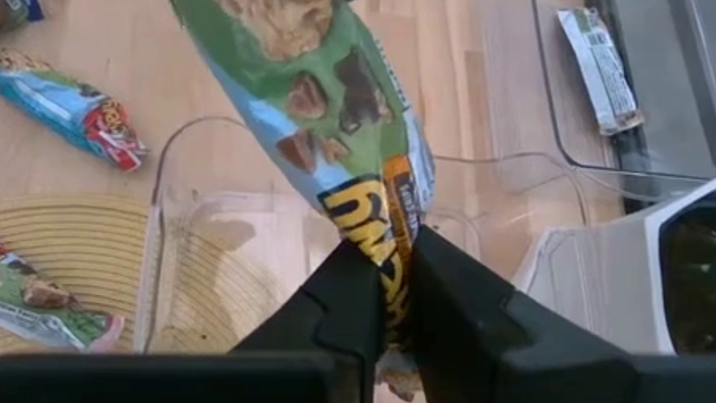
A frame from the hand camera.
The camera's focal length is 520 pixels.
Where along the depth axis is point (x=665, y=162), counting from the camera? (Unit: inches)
Around 17.6 inches.
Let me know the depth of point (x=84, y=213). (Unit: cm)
It's roughly 32.9 centimeters from the lens.
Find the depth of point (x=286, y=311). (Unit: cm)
Point (x=286, y=311) sits about 6.8 centimeters away.
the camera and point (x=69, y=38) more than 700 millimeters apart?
No.
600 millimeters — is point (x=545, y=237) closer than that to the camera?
Yes.
